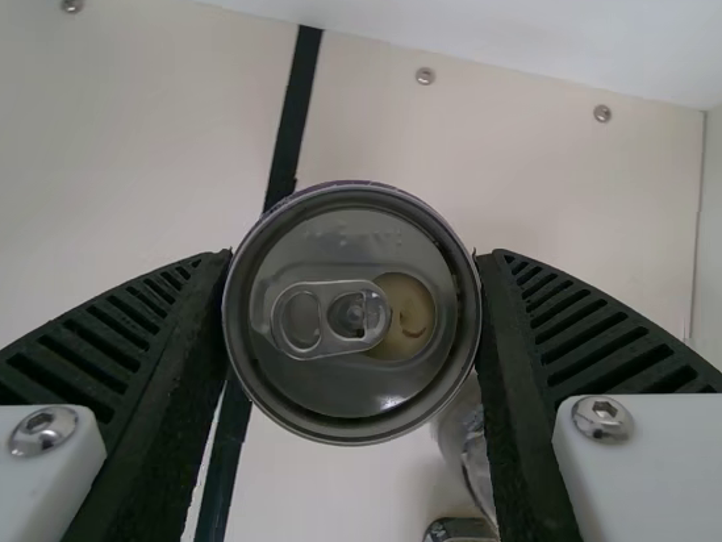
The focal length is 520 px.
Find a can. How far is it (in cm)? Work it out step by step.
Location: (424, 378)
Opposite edges: (351, 182), (351, 445)
Size in the image = 445 - 182 = 263 px
True size ≈ 5.4 cm
Depth = focal length * true size / size in the image = 520 * 5.4 / 263 = 10.7 cm
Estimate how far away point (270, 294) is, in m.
0.107
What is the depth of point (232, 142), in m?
0.360
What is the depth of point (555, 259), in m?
0.374
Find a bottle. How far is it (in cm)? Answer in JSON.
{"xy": [460, 441], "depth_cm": 25.2}
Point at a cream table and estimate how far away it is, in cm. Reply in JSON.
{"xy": [115, 129], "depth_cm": 35.2}
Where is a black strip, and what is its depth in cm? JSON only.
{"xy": [292, 129], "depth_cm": 36.6}
